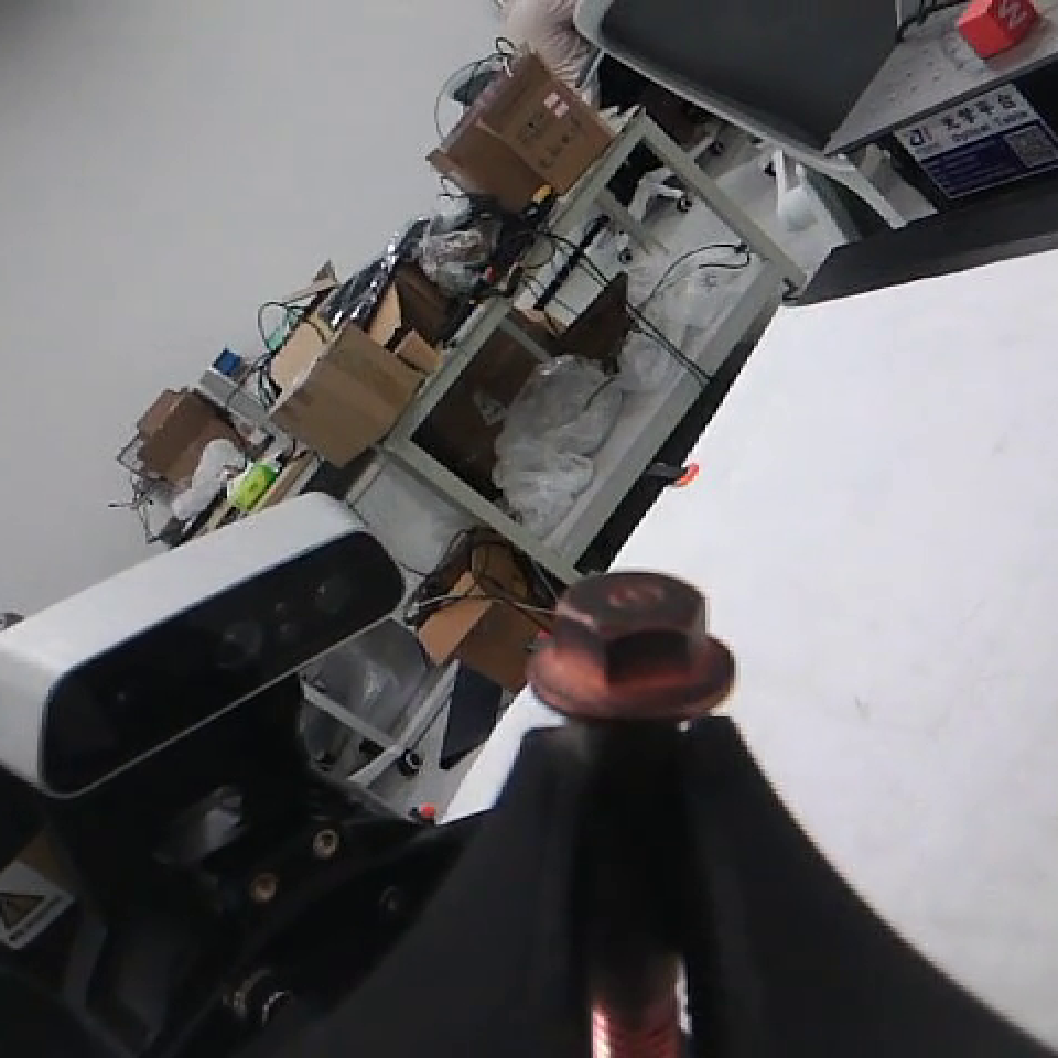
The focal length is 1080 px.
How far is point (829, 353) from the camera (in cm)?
72.5
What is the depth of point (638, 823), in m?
0.10
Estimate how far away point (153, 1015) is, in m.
0.21
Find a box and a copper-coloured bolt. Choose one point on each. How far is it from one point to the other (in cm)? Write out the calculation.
Box: at (530, 133), depth ≈ 226.2 cm
Copper-coloured bolt: at (633, 651), depth ≈ 9.5 cm
Difference across the image ≈ 76.8 cm
Depth difference = 226.2 - 9.5 = 216.7 cm
Total distance = sqrt(difference across the image^2 + depth difference^2) = sqrt(76.8^2 + 216.7^2) = 229.9 cm
